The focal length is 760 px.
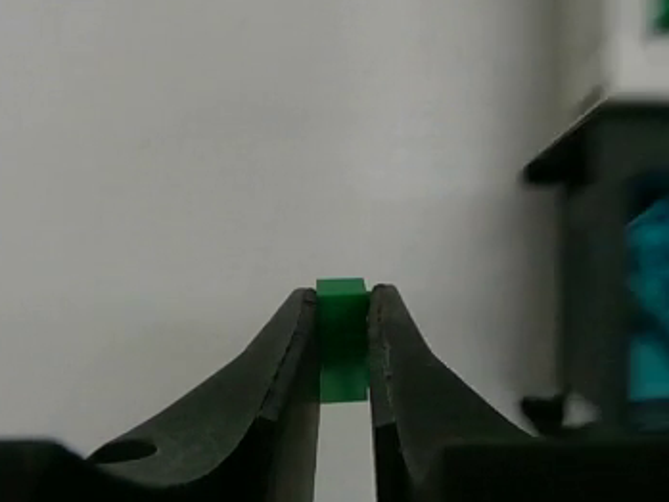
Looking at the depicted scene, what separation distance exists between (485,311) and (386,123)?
9.2cm

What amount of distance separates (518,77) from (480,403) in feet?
0.856

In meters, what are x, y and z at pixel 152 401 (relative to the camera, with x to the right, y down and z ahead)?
(-0.080, 0.066, 0.341)

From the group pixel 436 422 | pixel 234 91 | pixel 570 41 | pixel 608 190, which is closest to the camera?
pixel 436 422

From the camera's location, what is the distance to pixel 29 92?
0.346m

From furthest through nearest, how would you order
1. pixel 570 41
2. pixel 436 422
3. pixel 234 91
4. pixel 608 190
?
1. pixel 234 91
2. pixel 570 41
3. pixel 608 190
4. pixel 436 422

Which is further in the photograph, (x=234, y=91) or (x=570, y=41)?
(x=234, y=91)

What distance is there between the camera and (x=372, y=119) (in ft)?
1.084

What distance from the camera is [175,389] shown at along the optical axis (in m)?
0.340

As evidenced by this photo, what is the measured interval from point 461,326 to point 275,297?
8.2 cm

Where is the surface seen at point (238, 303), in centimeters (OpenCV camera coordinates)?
(-4.2, 2.3, 33.7)

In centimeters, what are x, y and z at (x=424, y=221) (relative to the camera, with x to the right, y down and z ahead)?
(3.9, -1.3, 32.8)

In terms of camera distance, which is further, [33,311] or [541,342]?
[33,311]

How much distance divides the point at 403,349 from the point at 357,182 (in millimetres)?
229

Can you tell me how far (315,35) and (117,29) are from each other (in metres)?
0.090

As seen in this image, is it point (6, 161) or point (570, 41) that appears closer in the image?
point (570, 41)

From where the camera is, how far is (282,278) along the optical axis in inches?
13.18

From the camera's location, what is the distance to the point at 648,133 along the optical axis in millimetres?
203

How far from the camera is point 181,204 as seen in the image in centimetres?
33.9

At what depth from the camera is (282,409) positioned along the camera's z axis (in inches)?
3.55

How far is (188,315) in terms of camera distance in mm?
339

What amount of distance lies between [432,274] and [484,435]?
253 millimetres

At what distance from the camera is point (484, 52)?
32.5 centimetres
